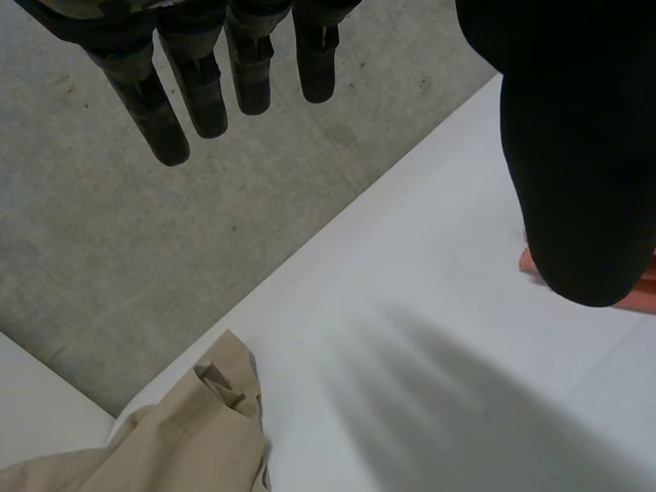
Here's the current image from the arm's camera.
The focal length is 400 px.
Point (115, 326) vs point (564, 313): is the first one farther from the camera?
Yes
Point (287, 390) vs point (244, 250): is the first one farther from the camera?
No
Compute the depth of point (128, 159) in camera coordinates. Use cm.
60.9
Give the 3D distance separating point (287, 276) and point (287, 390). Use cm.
27.5
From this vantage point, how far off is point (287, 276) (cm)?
61.7
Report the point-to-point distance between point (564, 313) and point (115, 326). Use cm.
64.4
